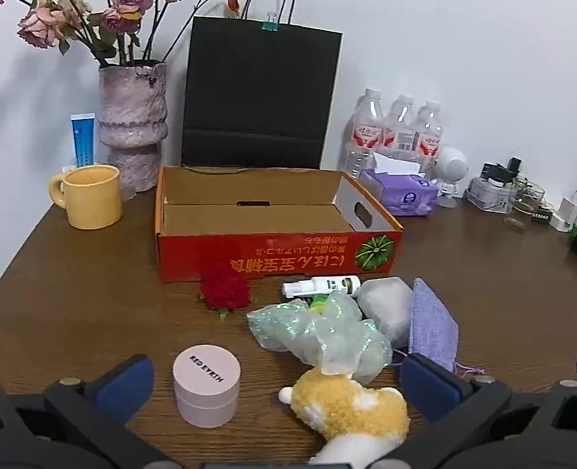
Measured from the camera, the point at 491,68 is 30.8 in away.
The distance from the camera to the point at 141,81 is 23.1 in.
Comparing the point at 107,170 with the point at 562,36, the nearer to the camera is the point at 107,170.
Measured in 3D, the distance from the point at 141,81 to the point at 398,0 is 21.1 in.
